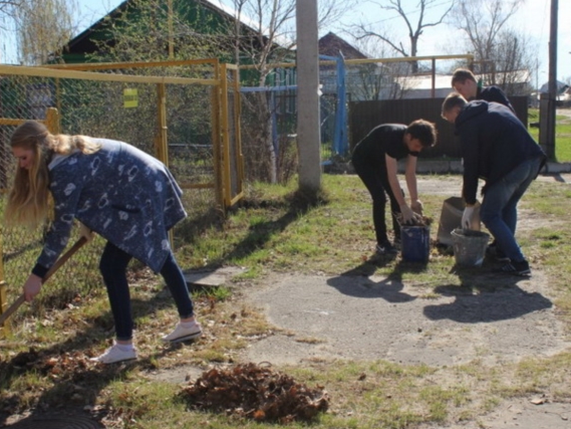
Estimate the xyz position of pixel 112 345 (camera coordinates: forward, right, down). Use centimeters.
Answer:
(498, -109, 83)

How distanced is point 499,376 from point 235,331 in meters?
1.84

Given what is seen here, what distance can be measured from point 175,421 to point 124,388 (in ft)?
1.73

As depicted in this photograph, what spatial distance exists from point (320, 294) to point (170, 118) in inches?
157

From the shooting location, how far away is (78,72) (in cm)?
562

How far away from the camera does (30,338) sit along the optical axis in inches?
203

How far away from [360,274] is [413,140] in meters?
1.31

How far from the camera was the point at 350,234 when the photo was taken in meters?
8.61

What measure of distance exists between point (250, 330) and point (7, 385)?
5.49 feet

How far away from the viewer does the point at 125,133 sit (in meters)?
8.40

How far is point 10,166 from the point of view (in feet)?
26.3

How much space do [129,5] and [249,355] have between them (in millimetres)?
12821

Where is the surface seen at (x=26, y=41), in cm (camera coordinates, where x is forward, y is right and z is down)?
(1842, -605, -404)

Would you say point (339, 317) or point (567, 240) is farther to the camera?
point (567, 240)

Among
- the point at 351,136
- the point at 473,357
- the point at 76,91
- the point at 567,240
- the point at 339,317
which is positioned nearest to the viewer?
the point at 473,357

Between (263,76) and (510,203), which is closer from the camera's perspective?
(510,203)

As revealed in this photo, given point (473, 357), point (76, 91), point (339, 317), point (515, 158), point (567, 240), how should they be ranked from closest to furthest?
point (473, 357), point (339, 317), point (515, 158), point (567, 240), point (76, 91)

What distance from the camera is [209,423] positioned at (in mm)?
3873

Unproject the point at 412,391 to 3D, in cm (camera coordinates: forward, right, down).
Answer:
(424, 69, 96)

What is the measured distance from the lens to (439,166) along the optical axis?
15599 mm

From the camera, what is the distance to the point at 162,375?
4564 mm

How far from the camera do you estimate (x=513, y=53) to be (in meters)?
37.0

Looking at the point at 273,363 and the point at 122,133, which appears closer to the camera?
the point at 273,363
